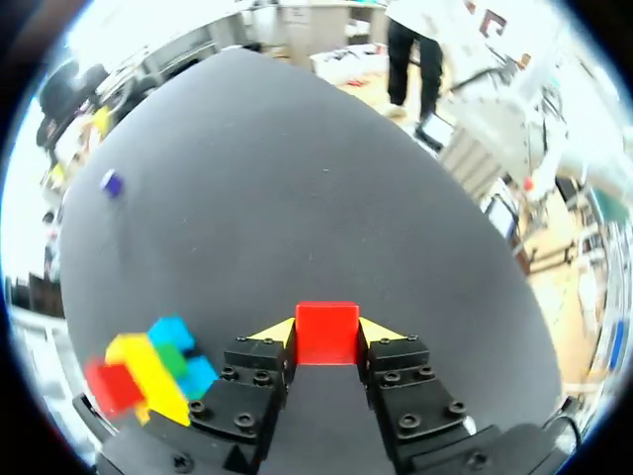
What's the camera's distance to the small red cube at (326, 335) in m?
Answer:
About 0.097 meters
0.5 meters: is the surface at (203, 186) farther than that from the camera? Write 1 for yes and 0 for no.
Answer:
0
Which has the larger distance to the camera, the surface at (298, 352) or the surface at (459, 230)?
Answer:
The surface at (459, 230)
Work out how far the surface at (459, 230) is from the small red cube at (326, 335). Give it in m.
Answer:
About 0.183 meters
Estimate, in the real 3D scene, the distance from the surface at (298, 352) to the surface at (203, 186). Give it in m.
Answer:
About 0.200 meters
